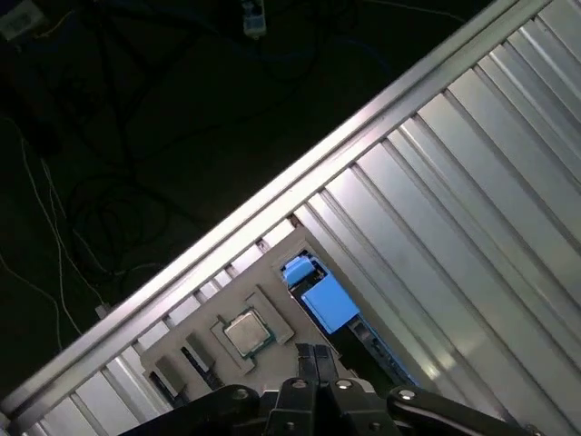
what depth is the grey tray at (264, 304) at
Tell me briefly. Relative to the camera, the grey tray at (264, 304) sits at a depth of 33.6 cm.
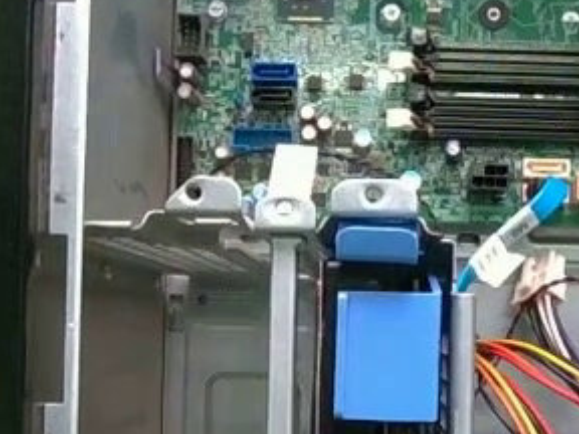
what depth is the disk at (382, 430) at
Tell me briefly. Relative to the camera, the disk at (382, 430) sits at a depth of 15.8 cm.
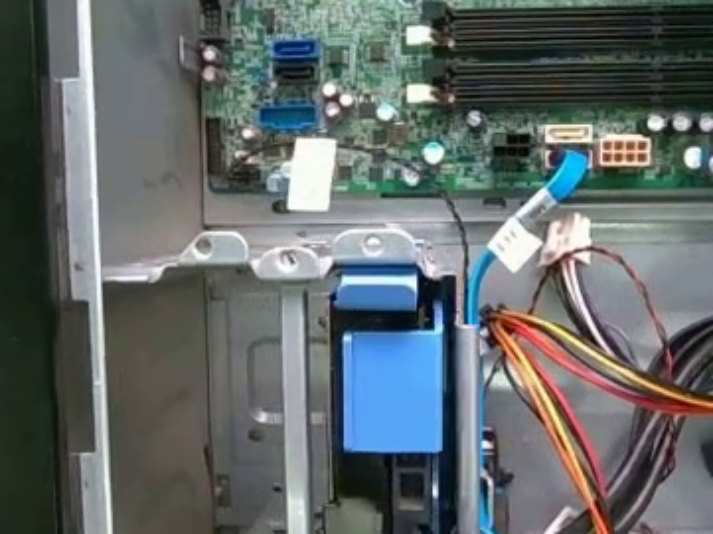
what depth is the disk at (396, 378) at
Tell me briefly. Relative to the camera, the disk at (396, 378) sits at a depth of 16.5 cm.
